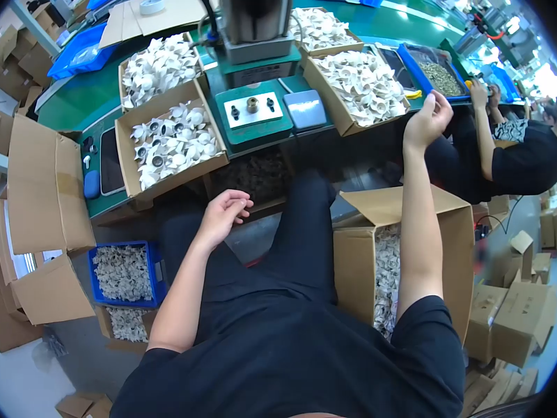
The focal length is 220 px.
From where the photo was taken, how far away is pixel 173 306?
13.41 inches

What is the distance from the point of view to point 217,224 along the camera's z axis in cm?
39.8

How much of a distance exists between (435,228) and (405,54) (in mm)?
585

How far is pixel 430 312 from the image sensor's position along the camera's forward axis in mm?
245

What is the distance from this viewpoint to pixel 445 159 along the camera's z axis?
0.69 metres

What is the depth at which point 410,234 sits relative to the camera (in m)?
0.36

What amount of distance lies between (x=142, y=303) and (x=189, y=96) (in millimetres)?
1070

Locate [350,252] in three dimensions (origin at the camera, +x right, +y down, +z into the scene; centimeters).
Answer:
(17.4, 10.4, 49.2)

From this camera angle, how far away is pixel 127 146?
0.35 meters

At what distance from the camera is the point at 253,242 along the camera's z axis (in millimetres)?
1091

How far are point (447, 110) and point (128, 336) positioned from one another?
1.60 meters

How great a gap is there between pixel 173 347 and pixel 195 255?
191 mm

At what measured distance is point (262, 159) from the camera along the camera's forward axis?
110.3cm

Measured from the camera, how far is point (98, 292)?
87.6 cm

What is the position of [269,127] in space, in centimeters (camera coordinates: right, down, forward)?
(-1.5, -15.2, 38.2)

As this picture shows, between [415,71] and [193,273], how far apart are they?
84.0 centimetres

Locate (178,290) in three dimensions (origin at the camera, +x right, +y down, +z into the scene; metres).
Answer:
(-0.189, 0.155, 0.355)

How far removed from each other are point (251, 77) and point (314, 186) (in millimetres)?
458
